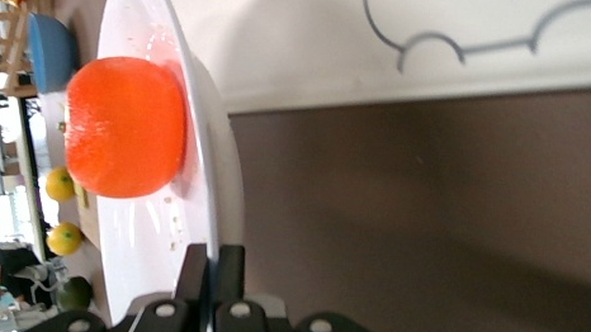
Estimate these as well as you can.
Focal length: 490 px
Which side of centre would the orange at [124, 138] appear on in a copy of this photo wrongly mirrored left-to-right twice, right or left?
[A] right [B] left
Answer: B
Which half of a non-mirrored copy of this photo contains the part of the plate at [147, 233], right or left?
[A] right [B] left
Answer: B
